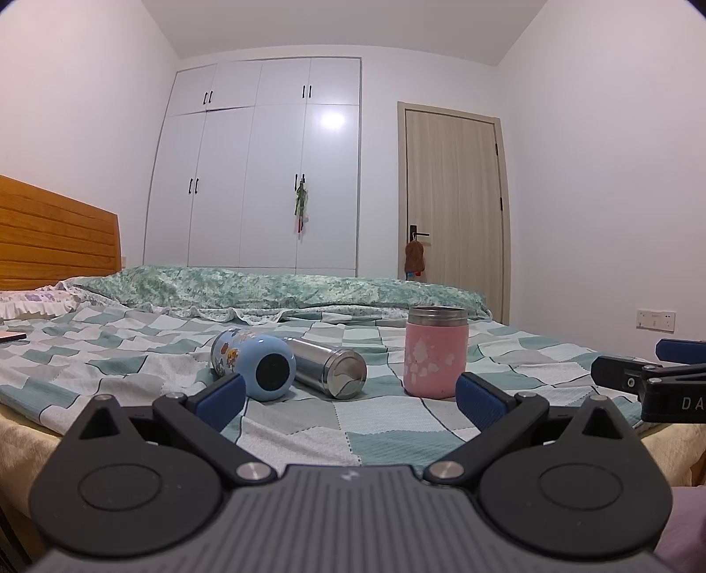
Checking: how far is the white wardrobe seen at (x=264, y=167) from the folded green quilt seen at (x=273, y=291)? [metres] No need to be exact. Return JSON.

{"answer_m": 1.49}

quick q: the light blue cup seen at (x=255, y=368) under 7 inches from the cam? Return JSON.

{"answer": false}

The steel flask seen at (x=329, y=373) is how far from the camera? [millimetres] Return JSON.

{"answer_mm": 381}

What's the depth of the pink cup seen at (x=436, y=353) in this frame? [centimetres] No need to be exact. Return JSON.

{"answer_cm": 38}

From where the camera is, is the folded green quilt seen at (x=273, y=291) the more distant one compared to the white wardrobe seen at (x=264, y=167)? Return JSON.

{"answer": false}

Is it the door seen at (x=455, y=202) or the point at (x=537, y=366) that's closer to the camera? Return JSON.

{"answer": "point at (x=537, y=366)"}

